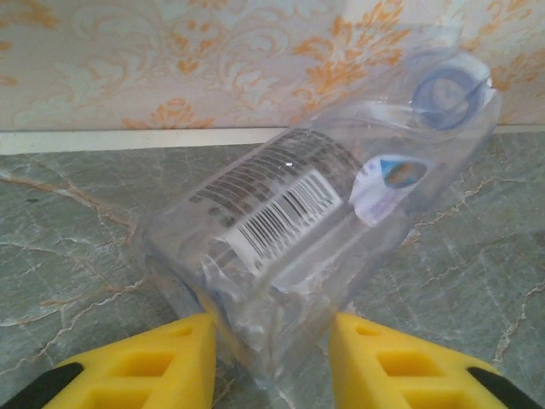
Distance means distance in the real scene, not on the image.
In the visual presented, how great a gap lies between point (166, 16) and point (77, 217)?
2.77 inches

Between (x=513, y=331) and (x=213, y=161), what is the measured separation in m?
0.178

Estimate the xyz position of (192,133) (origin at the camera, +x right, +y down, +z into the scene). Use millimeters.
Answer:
(-34, -32, 149)

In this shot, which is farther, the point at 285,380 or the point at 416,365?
the point at 285,380

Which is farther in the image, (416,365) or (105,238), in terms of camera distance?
(105,238)

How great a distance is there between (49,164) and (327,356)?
12.0cm

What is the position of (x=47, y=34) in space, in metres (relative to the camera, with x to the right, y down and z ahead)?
(-0.065, -0.050, 0.097)

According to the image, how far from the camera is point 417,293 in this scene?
158mm

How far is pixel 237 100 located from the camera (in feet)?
0.493

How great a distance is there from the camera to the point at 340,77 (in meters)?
0.159

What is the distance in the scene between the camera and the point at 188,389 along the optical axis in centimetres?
6.5

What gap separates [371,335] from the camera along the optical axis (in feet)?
0.251

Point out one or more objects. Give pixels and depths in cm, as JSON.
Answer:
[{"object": "back wall", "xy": [171, 69], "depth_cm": 12.4}]

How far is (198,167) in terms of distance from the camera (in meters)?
0.135

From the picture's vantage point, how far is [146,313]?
0.349 ft

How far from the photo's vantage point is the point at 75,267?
0.103m

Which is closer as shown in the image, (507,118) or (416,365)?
(416,365)
